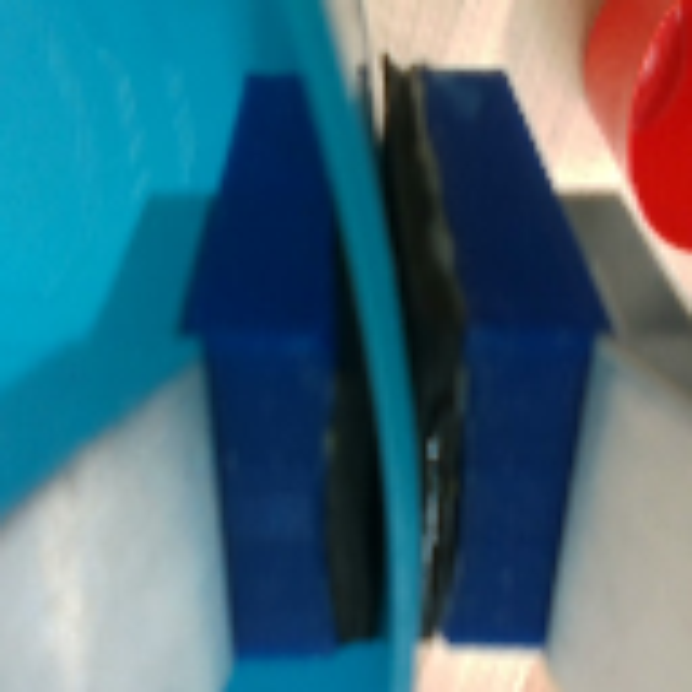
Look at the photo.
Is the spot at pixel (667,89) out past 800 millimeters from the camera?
No.
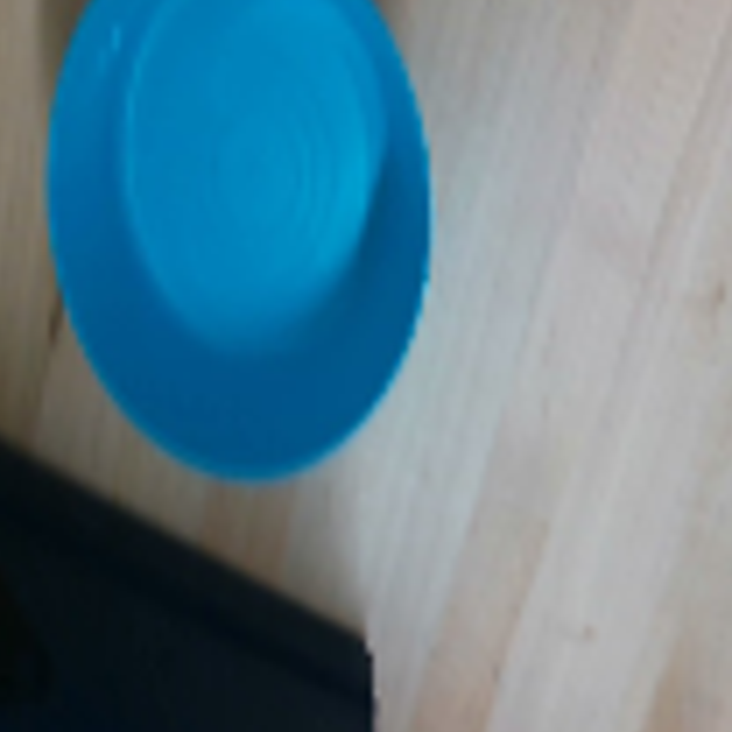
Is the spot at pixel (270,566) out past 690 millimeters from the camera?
No.
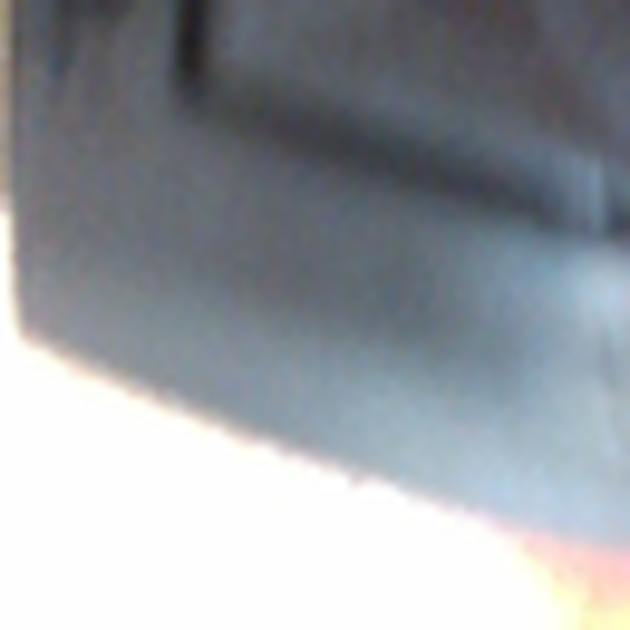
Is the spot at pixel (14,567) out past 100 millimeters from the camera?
Yes.
